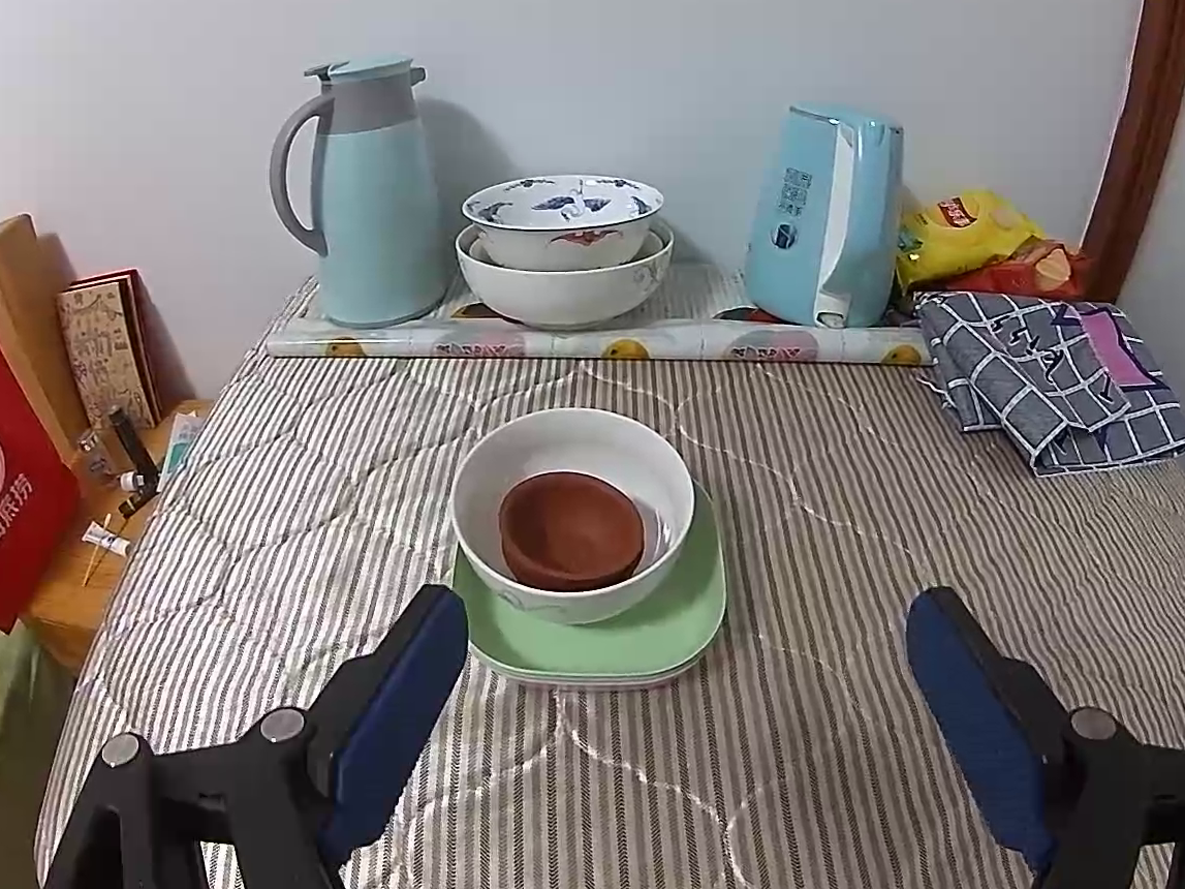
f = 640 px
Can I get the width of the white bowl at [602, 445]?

12.2 cm

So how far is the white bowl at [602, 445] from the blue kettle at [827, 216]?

30.2 cm

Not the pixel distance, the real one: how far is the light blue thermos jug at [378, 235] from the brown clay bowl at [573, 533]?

35.1 cm

